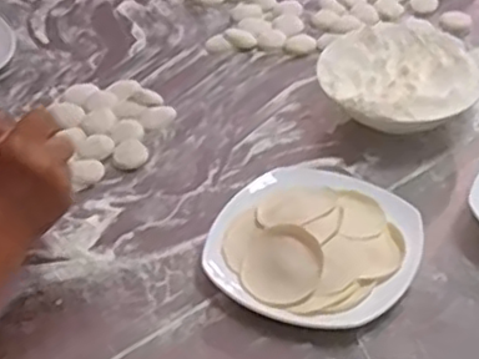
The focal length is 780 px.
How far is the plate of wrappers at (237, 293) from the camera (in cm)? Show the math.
Endpoints: (202, 247), (424, 247)
True size ~ 19.7 cm
Size in pixels = 424 - 202 = 222 px
Distance = focal length * true size / size in pixels = 780 * 19.7 / 222 = 69.2 cm
